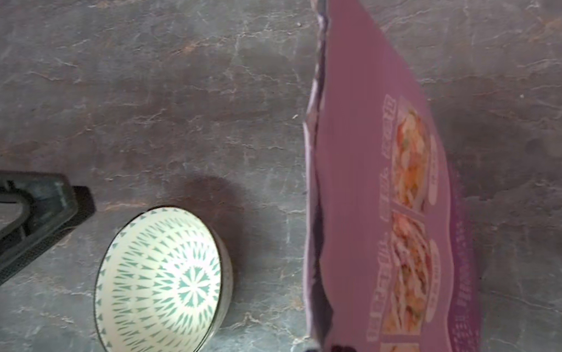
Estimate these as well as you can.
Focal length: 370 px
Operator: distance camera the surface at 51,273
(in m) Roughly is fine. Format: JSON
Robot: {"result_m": 0.43}
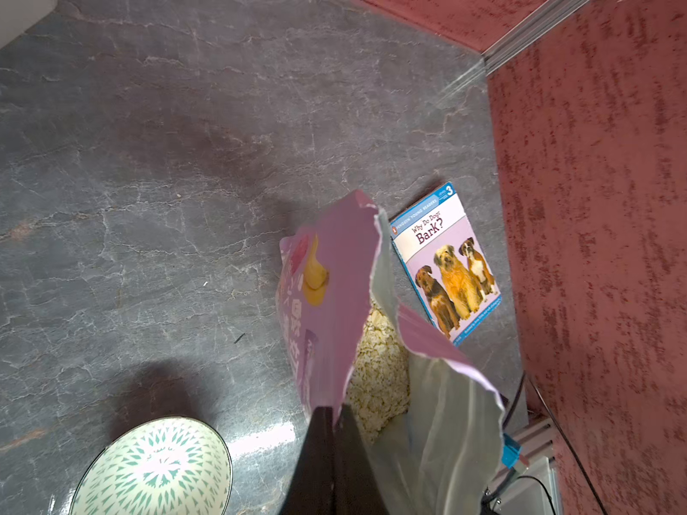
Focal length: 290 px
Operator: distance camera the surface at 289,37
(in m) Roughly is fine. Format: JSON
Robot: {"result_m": 0.40}
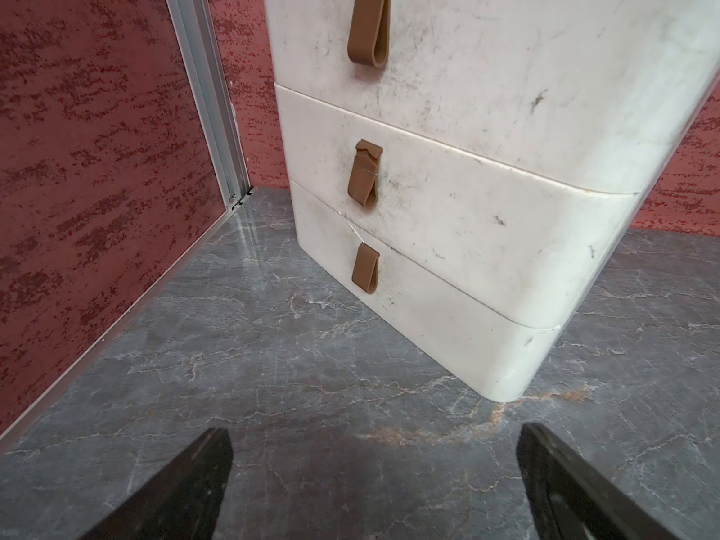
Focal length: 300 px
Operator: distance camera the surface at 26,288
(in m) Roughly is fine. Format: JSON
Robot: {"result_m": 0.25}
